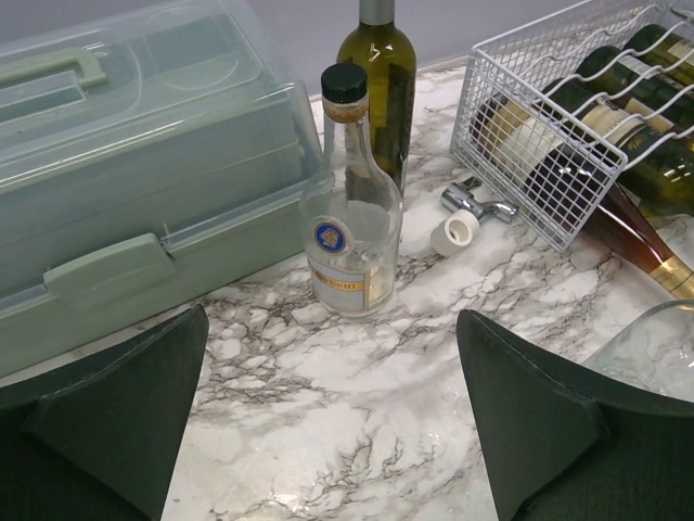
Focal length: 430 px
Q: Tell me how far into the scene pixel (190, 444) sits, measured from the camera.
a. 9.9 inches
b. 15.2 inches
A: b
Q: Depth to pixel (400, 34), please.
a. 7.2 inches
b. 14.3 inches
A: b
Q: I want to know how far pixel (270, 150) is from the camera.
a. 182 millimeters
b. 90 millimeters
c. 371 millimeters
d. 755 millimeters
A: c
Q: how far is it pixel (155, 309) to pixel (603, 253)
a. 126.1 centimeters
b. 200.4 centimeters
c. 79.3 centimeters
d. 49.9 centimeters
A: d
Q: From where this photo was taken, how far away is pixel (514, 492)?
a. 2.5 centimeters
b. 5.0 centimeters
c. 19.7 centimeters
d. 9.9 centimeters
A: d
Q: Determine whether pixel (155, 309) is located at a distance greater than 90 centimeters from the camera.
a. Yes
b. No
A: b
